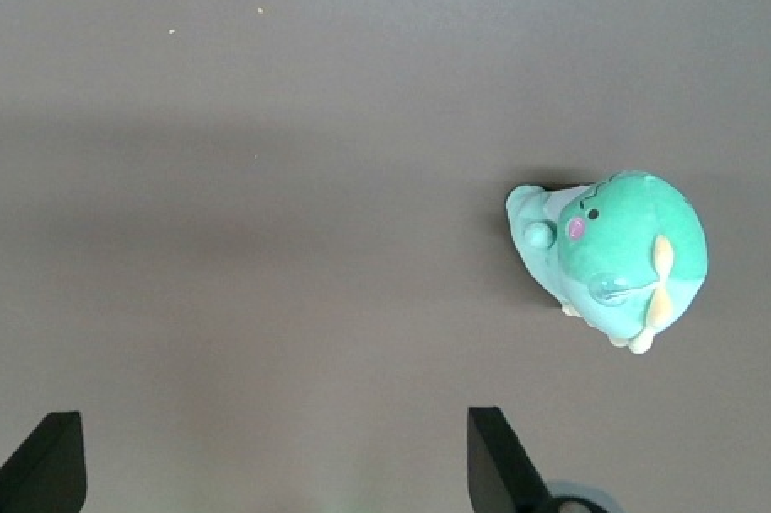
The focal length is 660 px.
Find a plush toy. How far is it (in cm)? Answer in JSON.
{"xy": [613, 255], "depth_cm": 45.4}
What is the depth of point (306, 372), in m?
0.66
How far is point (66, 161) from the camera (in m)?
0.62
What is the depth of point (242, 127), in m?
0.61
